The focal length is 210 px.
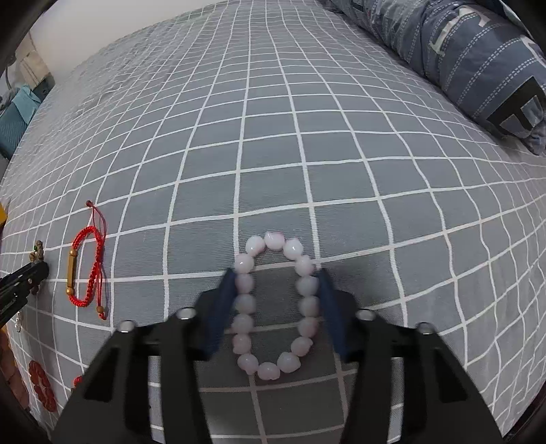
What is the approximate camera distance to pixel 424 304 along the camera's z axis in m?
0.104

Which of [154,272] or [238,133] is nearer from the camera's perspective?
[154,272]

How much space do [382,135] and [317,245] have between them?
0.413 ft

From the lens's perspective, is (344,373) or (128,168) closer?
(344,373)

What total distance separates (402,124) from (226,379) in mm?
265

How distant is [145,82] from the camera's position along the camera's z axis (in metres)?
0.275

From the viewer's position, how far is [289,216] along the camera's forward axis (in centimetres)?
13.3

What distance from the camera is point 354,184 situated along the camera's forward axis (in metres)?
0.142

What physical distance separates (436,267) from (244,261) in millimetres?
128

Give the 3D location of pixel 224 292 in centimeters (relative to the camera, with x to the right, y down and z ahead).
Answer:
(-2.5, 3.2, 9.0)

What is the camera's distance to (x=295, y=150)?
6.29 inches

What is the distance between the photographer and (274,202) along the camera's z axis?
0.453ft

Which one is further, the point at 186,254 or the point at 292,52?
the point at 292,52

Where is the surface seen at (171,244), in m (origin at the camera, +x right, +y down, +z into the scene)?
(-0.072, 0.014, 0.127)

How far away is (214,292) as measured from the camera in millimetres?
89

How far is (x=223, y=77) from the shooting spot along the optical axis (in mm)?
245

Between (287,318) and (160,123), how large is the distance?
23.5 centimetres

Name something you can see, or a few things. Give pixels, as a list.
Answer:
- pink bead bracelet (273, 307)
